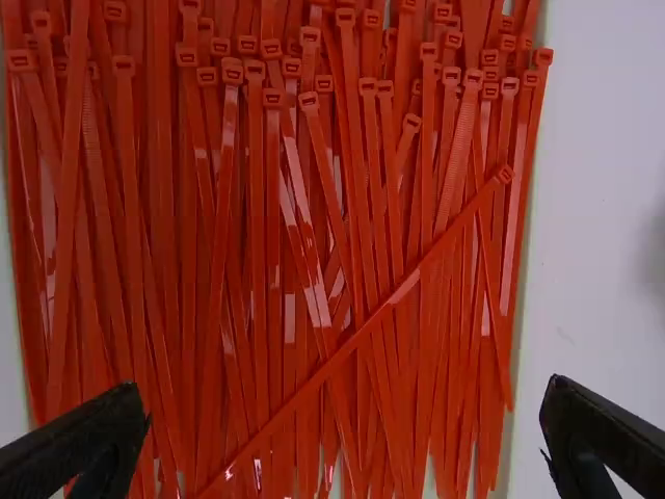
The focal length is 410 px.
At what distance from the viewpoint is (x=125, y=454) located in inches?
3.39

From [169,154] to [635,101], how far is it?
0.900ft

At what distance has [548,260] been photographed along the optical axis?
0.826 ft

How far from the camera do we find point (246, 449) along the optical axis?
8.41 inches

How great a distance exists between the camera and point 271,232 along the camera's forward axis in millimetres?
198

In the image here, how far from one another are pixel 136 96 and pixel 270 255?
93 mm

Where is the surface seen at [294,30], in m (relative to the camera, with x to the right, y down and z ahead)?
(-0.022, -0.104, 0.189)

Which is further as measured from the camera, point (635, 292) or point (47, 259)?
point (635, 292)

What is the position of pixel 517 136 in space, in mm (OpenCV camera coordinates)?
(97, -64, 222)

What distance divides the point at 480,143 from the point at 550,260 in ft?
0.297

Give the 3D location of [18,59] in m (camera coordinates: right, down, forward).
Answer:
(-0.131, -0.079, 0.163)

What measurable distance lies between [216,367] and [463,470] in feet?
0.553

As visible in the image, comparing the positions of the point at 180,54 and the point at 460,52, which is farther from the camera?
the point at 460,52

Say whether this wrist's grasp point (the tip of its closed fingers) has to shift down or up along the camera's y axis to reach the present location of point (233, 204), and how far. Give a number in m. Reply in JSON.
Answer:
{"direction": "up", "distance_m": 0.058}

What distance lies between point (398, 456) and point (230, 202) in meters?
0.174

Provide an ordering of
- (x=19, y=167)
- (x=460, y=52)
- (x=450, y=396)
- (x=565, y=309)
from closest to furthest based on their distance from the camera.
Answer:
(x=19, y=167)
(x=460, y=52)
(x=450, y=396)
(x=565, y=309)

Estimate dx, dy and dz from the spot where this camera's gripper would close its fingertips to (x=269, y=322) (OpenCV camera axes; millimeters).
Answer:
(-37, 1, 113)

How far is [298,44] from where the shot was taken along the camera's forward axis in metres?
0.188

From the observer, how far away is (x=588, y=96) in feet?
0.793

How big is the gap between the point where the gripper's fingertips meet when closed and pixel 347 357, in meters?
0.127

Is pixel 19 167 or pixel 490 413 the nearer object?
pixel 19 167

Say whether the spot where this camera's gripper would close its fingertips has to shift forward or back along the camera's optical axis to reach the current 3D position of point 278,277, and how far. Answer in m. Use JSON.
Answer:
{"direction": "forward", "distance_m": 0.109}

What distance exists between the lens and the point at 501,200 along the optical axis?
229mm

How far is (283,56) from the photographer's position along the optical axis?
0.186 metres

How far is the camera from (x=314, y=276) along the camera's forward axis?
0.208 m

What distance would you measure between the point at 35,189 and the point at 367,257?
154 millimetres

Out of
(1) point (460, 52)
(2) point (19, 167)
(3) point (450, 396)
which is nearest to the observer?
(2) point (19, 167)
